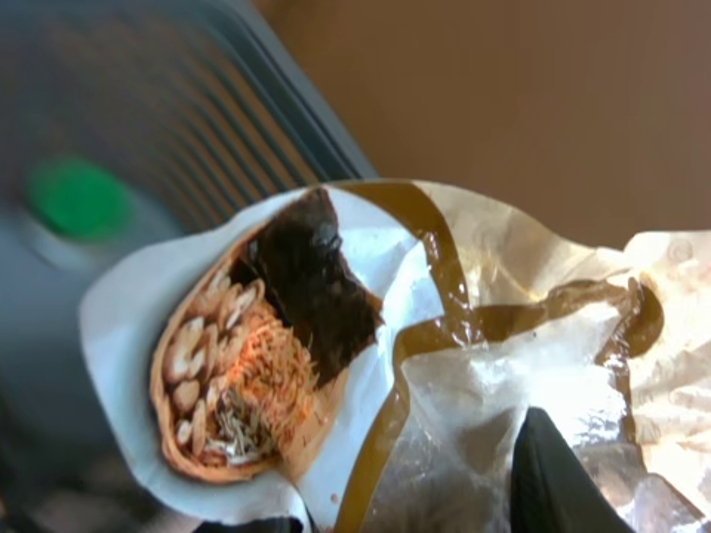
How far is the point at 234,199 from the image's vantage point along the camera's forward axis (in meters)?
0.460

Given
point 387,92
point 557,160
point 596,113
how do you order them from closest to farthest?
point 596,113, point 557,160, point 387,92

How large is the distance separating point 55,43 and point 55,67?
0.069 feet

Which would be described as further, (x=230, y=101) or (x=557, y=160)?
(x=557, y=160)

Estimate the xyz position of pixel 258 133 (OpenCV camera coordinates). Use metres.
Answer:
(-0.077, -0.107, 0.397)

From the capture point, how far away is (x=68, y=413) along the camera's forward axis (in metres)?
0.438

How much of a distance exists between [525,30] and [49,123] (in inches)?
17.58

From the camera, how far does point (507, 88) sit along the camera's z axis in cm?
53.4

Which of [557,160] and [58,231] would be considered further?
[557,160]

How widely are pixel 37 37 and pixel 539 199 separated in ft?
1.616

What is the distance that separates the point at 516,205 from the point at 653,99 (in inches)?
7.55

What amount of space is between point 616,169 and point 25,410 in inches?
23.81

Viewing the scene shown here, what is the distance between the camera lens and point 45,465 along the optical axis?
41.5 centimetres

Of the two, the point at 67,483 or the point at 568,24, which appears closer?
the point at 67,483

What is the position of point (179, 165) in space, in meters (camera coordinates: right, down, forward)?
(-0.167, -0.097, 0.478)

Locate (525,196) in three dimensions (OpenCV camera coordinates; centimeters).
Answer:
(21.0, -8.7, 57.8)

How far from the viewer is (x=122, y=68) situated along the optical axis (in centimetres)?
36.4

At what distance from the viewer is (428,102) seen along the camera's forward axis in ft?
1.983

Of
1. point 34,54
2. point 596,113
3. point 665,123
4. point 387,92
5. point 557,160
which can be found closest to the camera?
point 34,54

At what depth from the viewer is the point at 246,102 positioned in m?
0.387

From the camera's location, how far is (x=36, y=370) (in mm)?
438

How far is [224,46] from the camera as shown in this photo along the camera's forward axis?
1.200 ft

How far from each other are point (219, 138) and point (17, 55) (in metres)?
0.149
